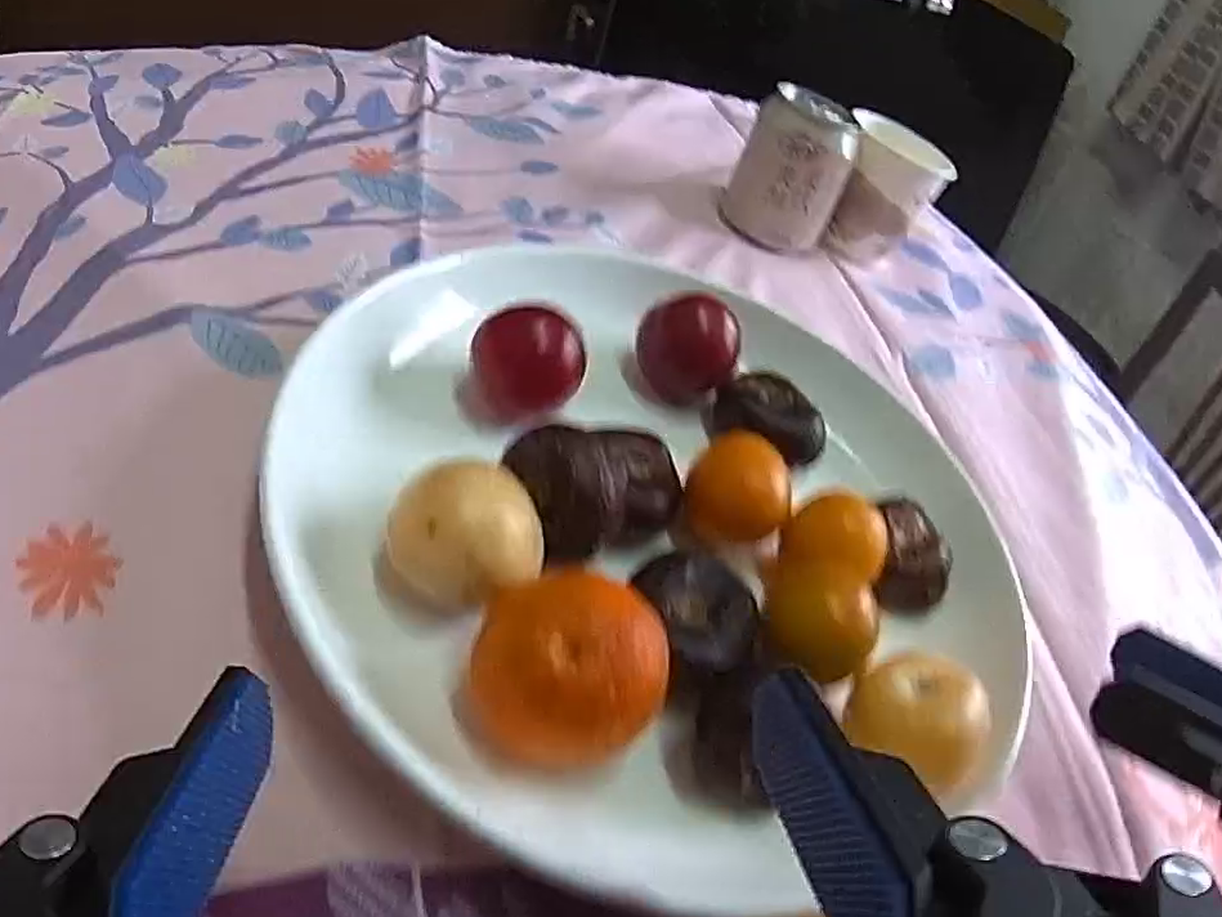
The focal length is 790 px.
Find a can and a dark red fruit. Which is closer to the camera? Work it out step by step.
Can: pixel (797, 156), depth ~ 39.9 cm
Dark red fruit: pixel (690, 330), depth ~ 28.5 cm
Comparison: 28.5 < 39.9
Answer: dark red fruit
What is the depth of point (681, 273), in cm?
32.4
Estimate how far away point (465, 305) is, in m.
0.287
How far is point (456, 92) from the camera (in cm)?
48.9
